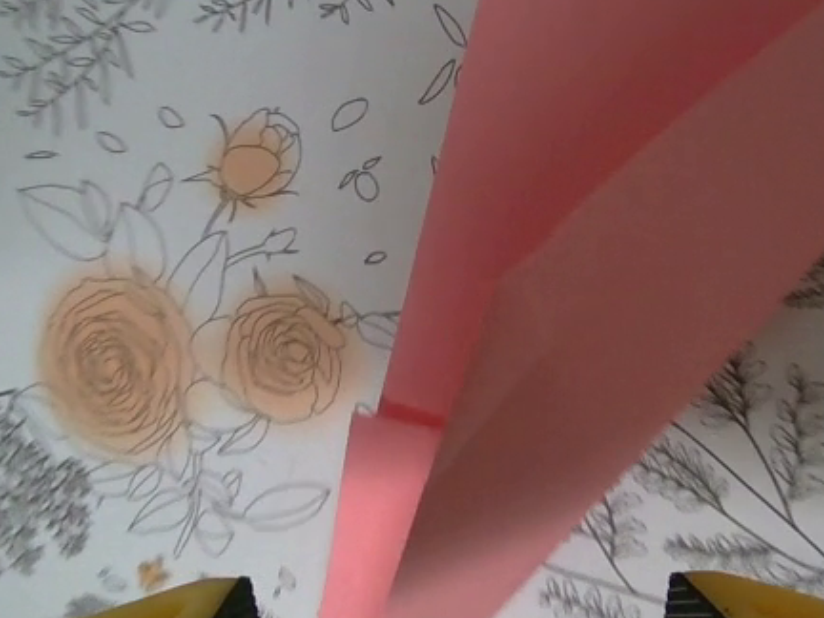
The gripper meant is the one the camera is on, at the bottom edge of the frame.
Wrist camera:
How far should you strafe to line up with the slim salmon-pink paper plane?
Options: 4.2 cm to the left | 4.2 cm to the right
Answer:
4.2 cm to the right
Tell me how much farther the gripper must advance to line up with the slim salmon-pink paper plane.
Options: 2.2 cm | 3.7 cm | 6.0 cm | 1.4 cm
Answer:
6.0 cm
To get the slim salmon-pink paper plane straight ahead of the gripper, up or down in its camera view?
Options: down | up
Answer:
up
